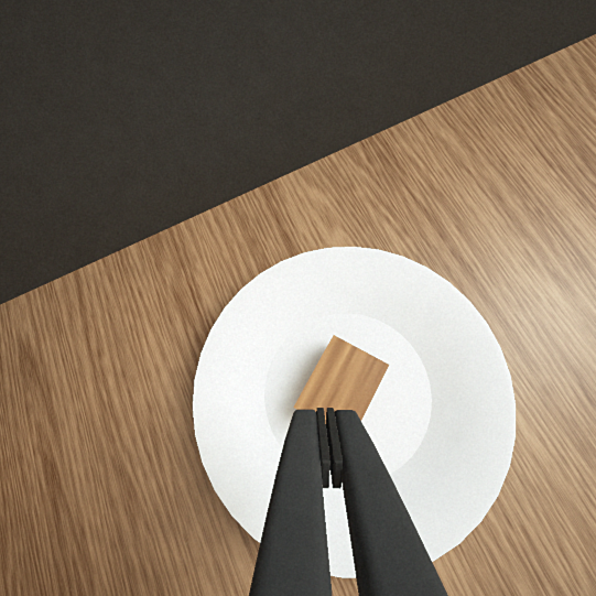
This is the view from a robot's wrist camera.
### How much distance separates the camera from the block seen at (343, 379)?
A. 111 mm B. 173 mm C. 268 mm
B. 173 mm

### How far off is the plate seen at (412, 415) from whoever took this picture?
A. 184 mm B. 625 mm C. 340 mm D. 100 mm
A. 184 mm

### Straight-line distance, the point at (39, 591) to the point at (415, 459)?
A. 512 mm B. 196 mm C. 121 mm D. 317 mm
B. 196 mm

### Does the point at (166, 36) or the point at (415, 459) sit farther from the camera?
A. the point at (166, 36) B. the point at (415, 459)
B. the point at (415, 459)

